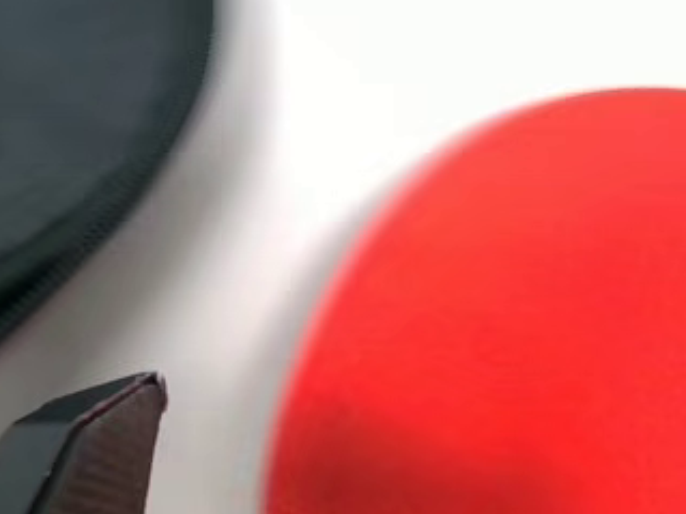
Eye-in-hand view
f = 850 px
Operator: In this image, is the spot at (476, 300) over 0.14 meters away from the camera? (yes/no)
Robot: yes
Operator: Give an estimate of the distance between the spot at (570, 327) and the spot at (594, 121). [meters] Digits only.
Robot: 0.063
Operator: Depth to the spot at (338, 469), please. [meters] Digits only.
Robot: 0.165
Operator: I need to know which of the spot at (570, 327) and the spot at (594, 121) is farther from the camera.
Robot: spot at (594, 121)
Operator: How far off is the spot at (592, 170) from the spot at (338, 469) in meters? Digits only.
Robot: 0.099
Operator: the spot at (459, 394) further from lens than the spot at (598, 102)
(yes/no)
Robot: no
